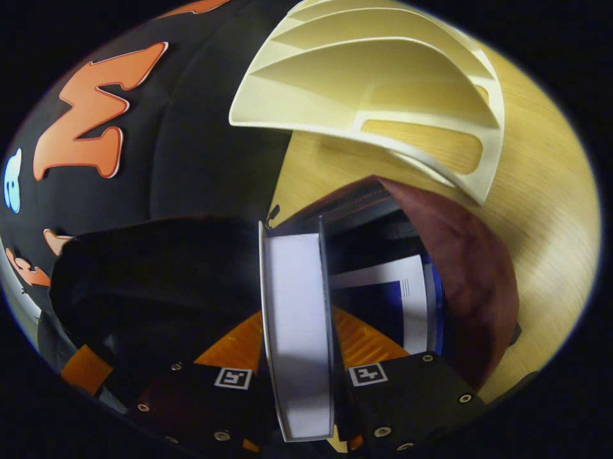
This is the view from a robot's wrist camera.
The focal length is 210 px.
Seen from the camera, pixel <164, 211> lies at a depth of 37.6 cm.
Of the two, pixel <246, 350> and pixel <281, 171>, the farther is pixel <281, 171>.
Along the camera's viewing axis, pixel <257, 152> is 43.3 cm out.
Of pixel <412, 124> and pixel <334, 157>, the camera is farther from pixel <334, 157>.
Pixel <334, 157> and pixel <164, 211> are 37.7 cm apart.
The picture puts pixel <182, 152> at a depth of 33.2 cm.
